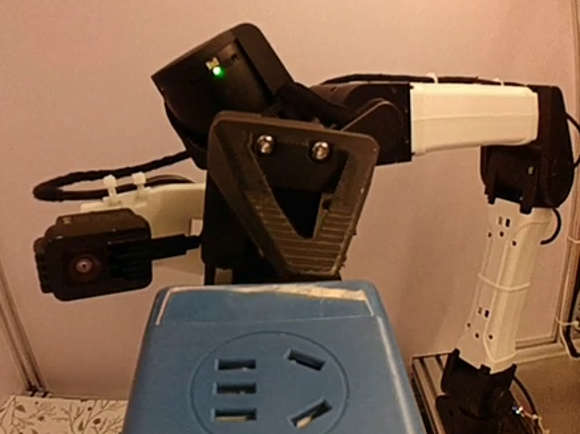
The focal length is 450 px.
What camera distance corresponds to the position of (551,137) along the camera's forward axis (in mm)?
386

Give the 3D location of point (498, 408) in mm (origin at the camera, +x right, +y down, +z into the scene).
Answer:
(247, 222, 462)

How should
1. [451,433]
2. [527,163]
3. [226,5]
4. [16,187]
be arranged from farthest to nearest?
[16,187] → [226,5] → [451,433] → [527,163]

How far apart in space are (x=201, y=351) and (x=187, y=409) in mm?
15

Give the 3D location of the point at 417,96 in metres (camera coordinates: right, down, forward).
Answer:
(0.093, -0.088, 0.314)

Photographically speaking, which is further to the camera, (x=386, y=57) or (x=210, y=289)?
(x=386, y=57)

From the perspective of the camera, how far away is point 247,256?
0.200 m

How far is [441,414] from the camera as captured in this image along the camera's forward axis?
0.593m

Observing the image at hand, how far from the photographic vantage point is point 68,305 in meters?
0.734

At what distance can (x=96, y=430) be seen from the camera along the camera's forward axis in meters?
0.623

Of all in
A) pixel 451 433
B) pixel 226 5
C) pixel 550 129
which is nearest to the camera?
pixel 550 129

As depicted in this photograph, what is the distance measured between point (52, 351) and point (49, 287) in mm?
715

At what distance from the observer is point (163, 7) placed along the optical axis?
0.591 metres

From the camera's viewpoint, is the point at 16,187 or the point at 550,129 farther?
the point at 16,187

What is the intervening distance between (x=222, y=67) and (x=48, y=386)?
0.830 metres

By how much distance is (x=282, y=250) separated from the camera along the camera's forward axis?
131 millimetres

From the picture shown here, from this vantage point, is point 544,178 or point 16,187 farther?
point 16,187

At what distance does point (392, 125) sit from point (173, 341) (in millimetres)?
230

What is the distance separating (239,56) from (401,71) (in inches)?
16.67

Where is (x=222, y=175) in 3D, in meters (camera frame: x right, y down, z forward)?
(-0.024, -0.015, 0.158)

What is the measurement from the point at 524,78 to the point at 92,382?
36.64 inches

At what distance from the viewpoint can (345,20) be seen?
1.948 ft

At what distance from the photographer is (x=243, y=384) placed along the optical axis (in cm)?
8.6
